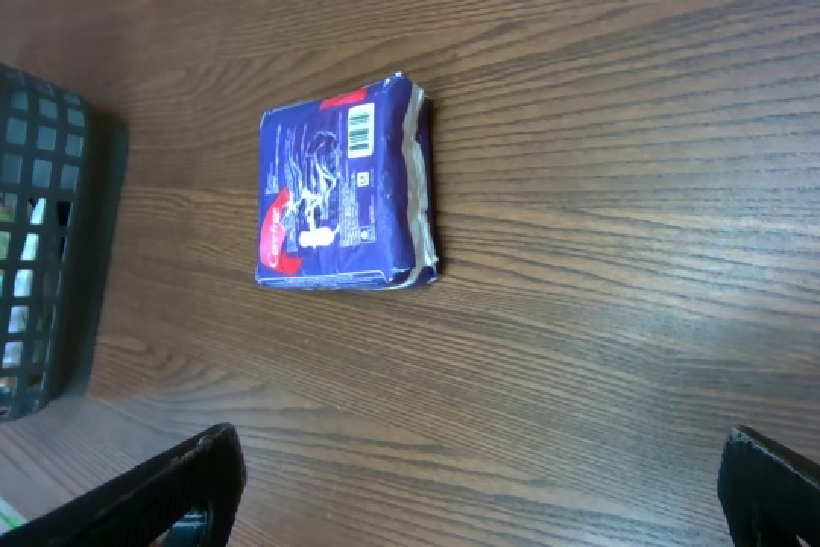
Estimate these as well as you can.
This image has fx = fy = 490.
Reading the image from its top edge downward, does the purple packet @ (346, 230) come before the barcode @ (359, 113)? No
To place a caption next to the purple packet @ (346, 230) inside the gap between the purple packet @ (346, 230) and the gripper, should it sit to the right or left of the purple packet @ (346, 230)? Right
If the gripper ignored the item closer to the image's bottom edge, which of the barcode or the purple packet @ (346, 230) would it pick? The barcode
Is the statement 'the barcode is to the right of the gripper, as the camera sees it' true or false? False
